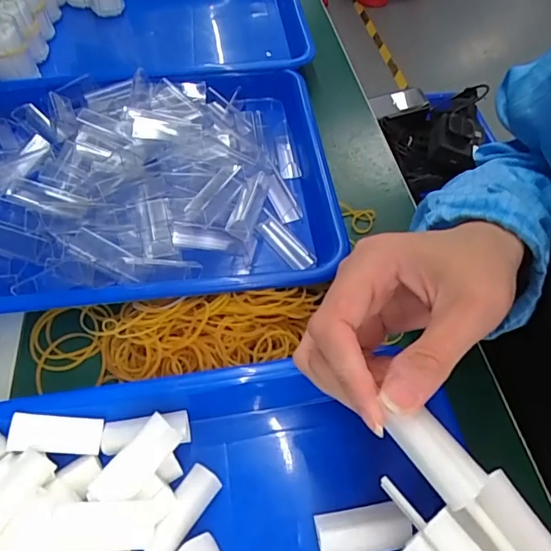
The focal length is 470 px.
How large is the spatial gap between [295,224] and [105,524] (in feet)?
0.75

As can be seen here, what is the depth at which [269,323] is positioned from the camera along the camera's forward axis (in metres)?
0.30

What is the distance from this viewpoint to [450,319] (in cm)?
19.0

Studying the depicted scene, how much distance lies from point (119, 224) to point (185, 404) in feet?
0.45

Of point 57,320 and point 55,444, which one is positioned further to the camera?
point 57,320

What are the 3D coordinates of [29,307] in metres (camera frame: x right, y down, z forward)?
(-0.154, 0.020, 0.292)

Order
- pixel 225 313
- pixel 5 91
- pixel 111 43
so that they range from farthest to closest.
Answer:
pixel 111 43 → pixel 5 91 → pixel 225 313

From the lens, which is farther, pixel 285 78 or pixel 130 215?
pixel 285 78

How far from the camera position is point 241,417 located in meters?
0.28

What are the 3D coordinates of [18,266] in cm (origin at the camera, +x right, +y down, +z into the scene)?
(-17.6, -0.6, 31.9)

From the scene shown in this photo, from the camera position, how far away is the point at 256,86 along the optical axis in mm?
443

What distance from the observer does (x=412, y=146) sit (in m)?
0.77

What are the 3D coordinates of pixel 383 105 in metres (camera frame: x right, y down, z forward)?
(0.184, -0.290, 0.789)

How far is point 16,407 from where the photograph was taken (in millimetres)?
257

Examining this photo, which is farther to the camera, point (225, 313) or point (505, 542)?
point (225, 313)

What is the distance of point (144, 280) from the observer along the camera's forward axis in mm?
304

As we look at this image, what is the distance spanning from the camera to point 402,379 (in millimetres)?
185

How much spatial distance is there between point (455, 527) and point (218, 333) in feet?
0.52

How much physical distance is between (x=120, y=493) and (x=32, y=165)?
0.26m

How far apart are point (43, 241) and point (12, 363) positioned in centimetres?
8.4

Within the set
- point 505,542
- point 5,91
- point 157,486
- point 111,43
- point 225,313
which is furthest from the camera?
point 111,43

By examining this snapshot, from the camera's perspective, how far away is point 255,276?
308 mm
